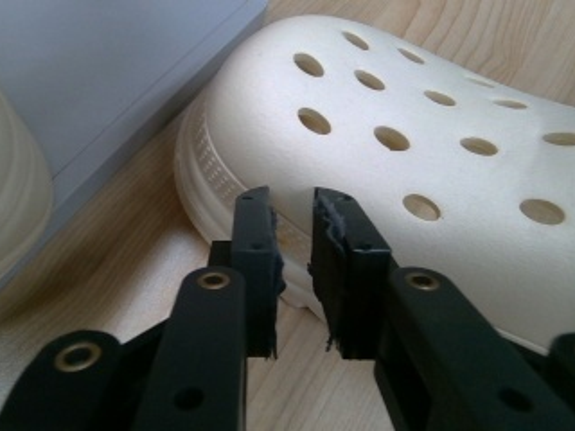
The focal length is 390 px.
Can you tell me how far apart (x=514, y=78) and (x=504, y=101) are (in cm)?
16.0

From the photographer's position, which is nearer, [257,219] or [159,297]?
[257,219]

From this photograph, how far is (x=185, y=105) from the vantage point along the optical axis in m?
0.174

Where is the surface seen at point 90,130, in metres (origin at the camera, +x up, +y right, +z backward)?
(0.033, -0.077, -0.146)

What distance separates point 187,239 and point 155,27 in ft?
0.329

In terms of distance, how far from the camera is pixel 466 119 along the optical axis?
0.107m

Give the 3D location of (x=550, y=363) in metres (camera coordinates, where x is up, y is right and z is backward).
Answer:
(-0.022, 0.039, -0.061)

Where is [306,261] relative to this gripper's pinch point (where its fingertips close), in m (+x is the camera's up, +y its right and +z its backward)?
(-0.011, 0.005, -0.001)

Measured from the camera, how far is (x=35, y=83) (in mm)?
147

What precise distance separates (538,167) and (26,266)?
15.8cm

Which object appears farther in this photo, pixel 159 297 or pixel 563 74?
pixel 563 74

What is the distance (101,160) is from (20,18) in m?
0.077

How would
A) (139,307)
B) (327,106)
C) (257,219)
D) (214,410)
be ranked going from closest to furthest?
(214,410), (257,219), (327,106), (139,307)

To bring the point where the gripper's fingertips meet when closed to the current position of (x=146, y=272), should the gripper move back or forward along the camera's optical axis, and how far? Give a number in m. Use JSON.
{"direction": "forward", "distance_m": 0.029}

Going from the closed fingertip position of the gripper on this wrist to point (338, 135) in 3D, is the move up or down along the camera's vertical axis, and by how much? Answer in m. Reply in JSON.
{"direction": "up", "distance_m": 0.023}

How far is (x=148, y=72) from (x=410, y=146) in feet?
0.388

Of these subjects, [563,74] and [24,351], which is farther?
[563,74]

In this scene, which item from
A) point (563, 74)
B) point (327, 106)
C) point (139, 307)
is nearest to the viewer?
point (327, 106)

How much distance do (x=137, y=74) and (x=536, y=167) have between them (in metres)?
0.147

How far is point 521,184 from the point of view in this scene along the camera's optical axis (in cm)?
9.5

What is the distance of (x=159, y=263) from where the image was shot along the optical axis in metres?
0.143

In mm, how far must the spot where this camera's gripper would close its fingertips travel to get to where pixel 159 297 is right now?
61

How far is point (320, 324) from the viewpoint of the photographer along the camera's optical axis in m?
0.153

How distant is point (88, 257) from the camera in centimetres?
13.7

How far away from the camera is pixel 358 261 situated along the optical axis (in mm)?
75

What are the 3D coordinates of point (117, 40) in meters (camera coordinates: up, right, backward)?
(0.077, -0.075, -0.165)

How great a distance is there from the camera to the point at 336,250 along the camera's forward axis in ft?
0.266
